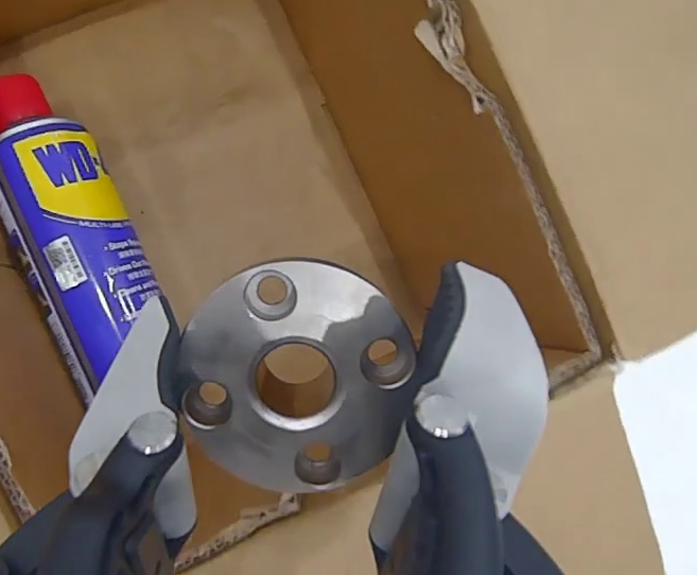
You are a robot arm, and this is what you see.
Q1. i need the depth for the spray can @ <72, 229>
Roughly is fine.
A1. 25 cm.

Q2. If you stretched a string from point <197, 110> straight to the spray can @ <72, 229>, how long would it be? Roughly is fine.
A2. 13 cm.

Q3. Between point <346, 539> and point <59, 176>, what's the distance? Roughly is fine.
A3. 22 cm.

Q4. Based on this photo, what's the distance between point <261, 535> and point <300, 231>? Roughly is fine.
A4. 21 cm.

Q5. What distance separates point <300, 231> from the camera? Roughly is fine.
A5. 35 cm.

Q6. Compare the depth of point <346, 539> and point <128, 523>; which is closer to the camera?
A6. Point <128, 523>.

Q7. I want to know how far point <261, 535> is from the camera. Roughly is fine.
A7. 18 cm.

